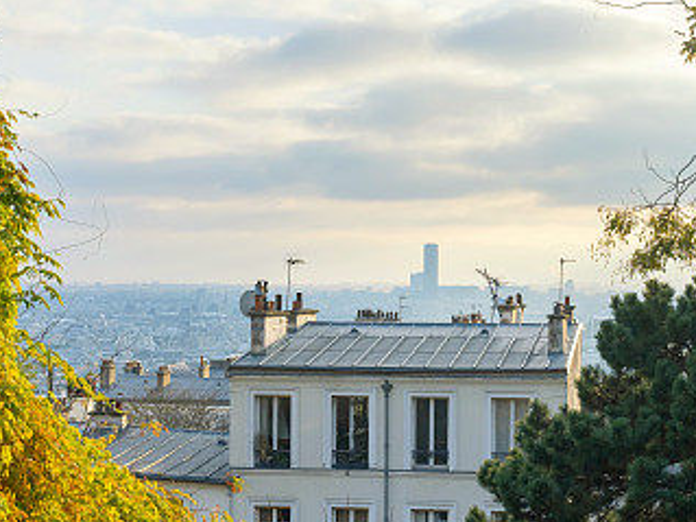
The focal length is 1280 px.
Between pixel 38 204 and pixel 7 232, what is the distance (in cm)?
22

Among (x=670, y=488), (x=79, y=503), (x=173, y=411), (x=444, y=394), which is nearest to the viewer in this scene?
(x=79, y=503)

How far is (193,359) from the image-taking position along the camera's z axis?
182ft

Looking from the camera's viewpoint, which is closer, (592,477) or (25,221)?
(25,221)

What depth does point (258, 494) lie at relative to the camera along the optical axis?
2742 centimetres

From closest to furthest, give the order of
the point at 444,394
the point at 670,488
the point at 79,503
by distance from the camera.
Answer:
the point at 79,503 < the point at 670,488 < the point at 444,394

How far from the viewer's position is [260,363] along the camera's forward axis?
91.2 ft

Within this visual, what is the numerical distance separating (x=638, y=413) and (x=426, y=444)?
1099 centimetres

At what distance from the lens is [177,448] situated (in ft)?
98.0

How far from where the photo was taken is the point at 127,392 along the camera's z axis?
44.8 meters

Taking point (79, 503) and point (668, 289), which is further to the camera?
point (668, 289)

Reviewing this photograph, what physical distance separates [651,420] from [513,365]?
10.7 m

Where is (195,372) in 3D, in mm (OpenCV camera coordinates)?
(-5916, 4363, 50942)

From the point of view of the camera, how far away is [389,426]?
26720 millimetres

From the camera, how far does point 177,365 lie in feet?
174

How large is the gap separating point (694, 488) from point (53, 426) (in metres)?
11.4

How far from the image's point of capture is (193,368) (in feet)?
173

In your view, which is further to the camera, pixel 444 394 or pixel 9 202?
pixel 444 394

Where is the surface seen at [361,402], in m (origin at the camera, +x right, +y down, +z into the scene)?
(0.30, 2.98, 26.95)

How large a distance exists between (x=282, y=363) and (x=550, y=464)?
11.5 m

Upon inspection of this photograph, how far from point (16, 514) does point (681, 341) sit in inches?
508

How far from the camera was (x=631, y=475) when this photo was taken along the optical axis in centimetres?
1577

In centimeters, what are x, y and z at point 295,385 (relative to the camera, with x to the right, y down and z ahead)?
(-108, 264, 2736)
